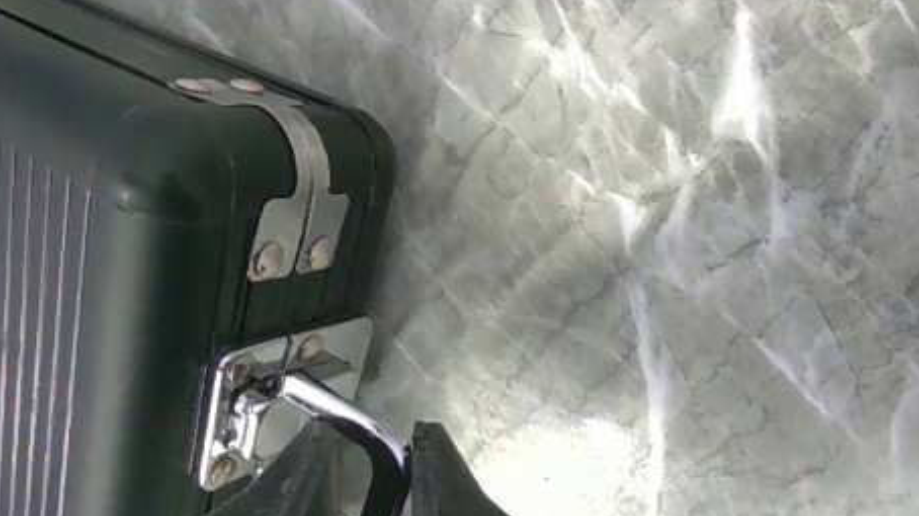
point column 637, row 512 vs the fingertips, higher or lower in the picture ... Lower.
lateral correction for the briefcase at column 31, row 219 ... Left.
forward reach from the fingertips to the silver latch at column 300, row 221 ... 2.8 cm.
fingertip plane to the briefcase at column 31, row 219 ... 2.4 cm.
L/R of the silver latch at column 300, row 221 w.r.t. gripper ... Left.
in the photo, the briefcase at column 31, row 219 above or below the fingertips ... Above.
